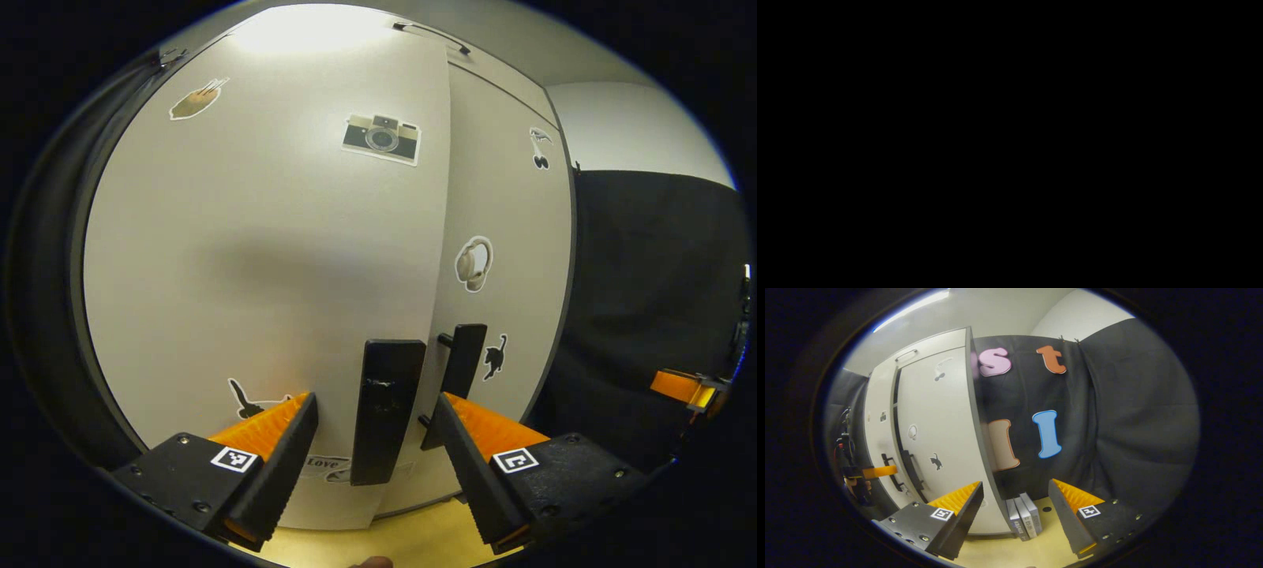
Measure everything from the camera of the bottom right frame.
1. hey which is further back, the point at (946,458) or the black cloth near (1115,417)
Between the point at (946,458) and the black cloth near (1115,417), the one lying at greater depth is the black cloth near (1115,417).
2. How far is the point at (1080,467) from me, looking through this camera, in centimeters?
The point at (1080,467) has a depth from the camera of 76 cm.
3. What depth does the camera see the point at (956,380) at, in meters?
Relative to the camera, the point at (956,380) sits at a depth of 0.29 m.
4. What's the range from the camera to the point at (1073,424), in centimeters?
From the viewpoint of this photo, the point at (1073,424) is 69 cm away.
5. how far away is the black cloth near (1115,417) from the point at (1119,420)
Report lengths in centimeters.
As the crow flies, the point at (1119,420) to the black cloth near (1115,417) is 4 cm.
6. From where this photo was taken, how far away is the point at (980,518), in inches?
The camera sees the point at (980,518) at a depth of 13 in.
